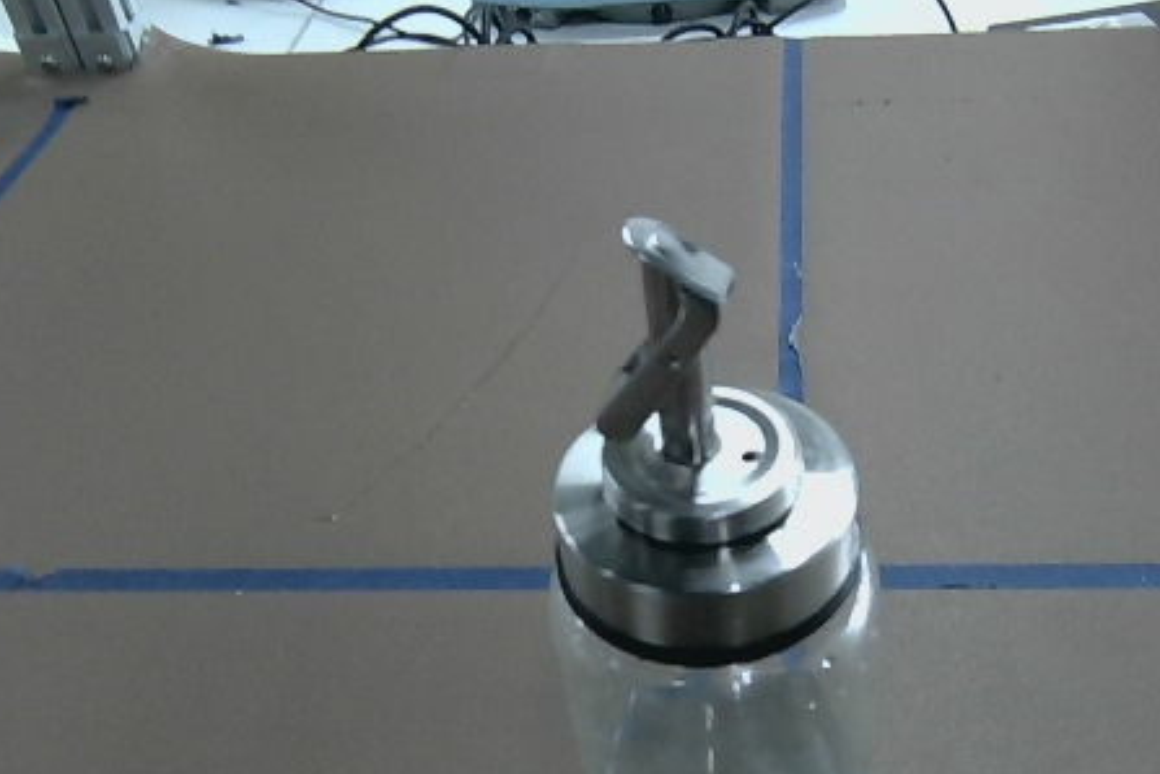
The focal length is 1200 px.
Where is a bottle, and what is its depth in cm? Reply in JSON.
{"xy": [714, 567], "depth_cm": 18.6}
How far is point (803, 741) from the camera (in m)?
0.207
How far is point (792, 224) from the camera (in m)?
0.550
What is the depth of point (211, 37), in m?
0.964
